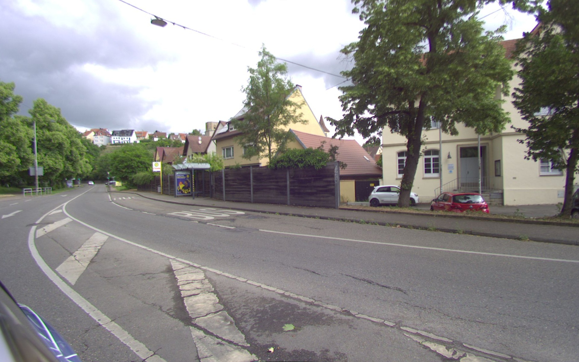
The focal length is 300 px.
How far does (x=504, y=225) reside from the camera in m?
8.19

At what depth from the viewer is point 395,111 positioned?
14747mm

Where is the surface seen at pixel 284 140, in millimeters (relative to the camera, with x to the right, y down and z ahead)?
(-53, -2157, 16793)

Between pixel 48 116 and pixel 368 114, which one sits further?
pixel 48 116

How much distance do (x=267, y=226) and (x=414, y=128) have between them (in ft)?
28.1

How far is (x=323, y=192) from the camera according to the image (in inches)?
542

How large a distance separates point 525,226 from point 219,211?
12114 mm

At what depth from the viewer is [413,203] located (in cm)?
1304

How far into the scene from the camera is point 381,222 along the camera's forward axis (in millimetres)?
9595

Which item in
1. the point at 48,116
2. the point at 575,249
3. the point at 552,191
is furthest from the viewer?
the point at 48,116

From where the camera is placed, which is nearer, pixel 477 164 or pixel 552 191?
pixel 552 191

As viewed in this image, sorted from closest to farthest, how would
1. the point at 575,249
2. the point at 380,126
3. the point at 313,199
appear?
the point at 575,249 < the point at 313,199 < the point at 380,126

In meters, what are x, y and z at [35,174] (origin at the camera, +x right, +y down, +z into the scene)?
(-35.78, -0.72, 43.08)

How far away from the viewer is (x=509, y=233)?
23.8ft

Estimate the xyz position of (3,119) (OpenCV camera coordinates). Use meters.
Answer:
(-32.19, -6.73, 34.44)

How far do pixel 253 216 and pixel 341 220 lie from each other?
410 cm

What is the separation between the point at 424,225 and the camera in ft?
28.8

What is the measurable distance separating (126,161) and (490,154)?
47120mm

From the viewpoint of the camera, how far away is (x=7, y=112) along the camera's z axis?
3541 cm

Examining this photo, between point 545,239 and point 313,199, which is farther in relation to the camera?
point 313,199

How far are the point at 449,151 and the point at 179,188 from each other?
22.1 metres

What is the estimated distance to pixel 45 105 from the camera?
5085 centimetres

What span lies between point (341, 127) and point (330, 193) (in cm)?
350
